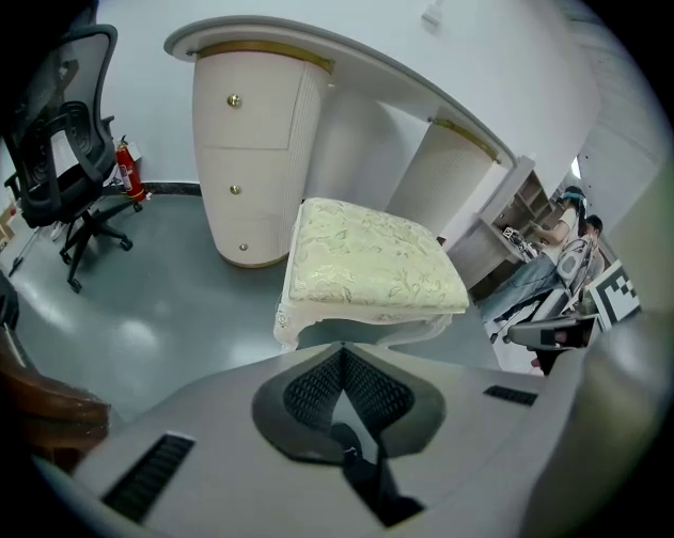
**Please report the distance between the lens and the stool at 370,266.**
Close to 8.7 inches.

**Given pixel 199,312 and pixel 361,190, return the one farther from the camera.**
It's pixel 361,190.

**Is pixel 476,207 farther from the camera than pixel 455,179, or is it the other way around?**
Looks like pixel 476,207.

